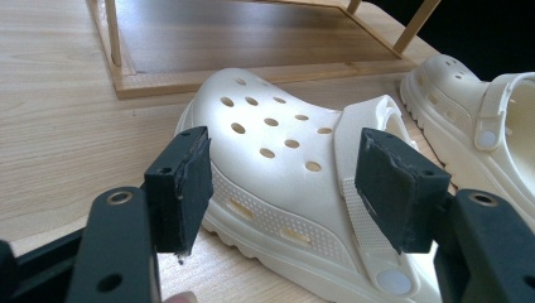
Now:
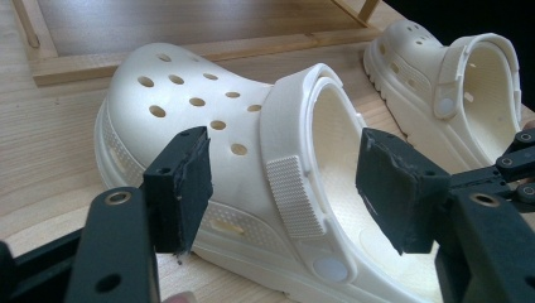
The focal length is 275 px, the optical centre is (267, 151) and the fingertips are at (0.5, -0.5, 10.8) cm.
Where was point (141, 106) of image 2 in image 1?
[225, 123]
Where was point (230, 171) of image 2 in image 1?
[305, 185]
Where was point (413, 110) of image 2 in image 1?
[451, 140]
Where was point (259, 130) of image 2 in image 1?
[334, 150]
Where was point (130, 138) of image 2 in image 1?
[215, 149]
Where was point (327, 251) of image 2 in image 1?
[393, 265]
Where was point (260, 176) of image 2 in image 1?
[333, 190]
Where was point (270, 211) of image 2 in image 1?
[340, 223]
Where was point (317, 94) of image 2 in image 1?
[385, 121]
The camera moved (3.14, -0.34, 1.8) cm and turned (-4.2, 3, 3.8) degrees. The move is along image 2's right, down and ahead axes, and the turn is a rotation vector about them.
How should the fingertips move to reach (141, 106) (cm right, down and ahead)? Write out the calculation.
Match in image 1: (225, 123)
Lens distortion: small
Corrected for the turn = (225, 123) rotated by (4.2, -3, -3.8) degrees = (207, 105)
Shift in x = 207 - 141 = 66 px
Pixels from centre = 207 - 267 = -60 px
Depth = (focal length × move right - pixels from centre × move ahead) / shift = (275 × 3.14 - (-60) × 1.8) / 66 = (863.5 - (-108)) / 66 = 971.5 / 66 = 14.7 cm
Right of the camera = (x - centre x) × depth / focal length = (141 - 267) × 14.7 / 275 = -6.7 cm
Down from the camera = (y - centre y) × depth / focal length = (106 - 151) × 14.7 / 275 = -2.4 cm
Offset = (right, down, depth) - fingertips = (-6.7, -2.4, 14.7) - (0.5, -0.5, 10.8) = (-7.2, -1.9, 3.9) cm
Between the fingers? no
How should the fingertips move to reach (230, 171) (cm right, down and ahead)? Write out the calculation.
Match in image 1: (305, 185)
Lens distortion: small
Corrected for the turn = (305, 185) rotated by (4.2, -3, -3.8) degrees = (292, 162)
Shift in x = 292 - 230 = 62 px
Pixels from centre = 292 - 267 = 25 px
Depth = (focal length × move right - pixels from centre × move ahead) / shift = (275 × 3.14 - 25 × 1.8) / 62 = (863.5 - 45) / 62 = 818.5 / 62 = 13.2 cm
Right of the camera = (x - centre x) × depth / focal length = (230 - 267) × 13.2 / 275 = -1.8 cm
Down from the camera = (y - centre y) × depth / focal length = (171 - 151) × 13.2 / 275 = 1.0 cm
Offset = (right, down, depth) - fingertips = (-1.8, 1.0, 13.2) - (0.5, -0.5, 10.8) = (-2.3, 1.5, 2.4) cm
Between the fingers? no
